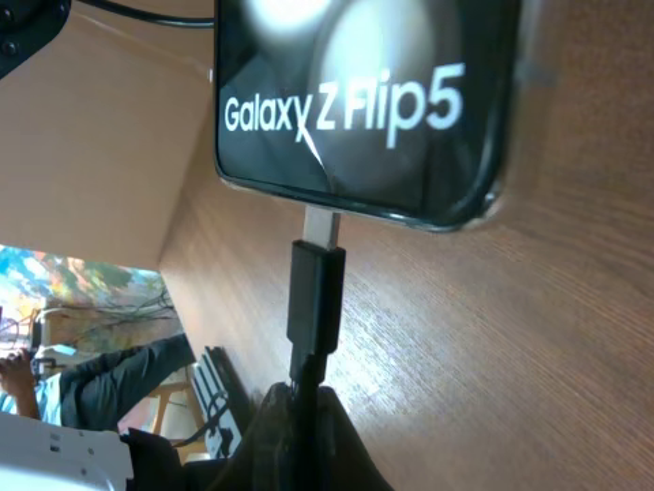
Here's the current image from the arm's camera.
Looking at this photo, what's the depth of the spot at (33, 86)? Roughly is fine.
About 668 millimeters.
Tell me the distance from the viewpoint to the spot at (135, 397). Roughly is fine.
About 1548 millimeters.
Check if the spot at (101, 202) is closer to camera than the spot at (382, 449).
Nope.
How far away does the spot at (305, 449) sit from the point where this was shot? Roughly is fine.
About 79 millimeters.
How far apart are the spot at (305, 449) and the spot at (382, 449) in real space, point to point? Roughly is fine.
About 302 millimeters.
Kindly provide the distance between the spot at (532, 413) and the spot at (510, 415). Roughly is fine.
About 14 millimeters.
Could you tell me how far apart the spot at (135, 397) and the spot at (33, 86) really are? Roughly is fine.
About 1205 millimeters.
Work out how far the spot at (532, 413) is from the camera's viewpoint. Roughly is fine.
About 267 millimeters.
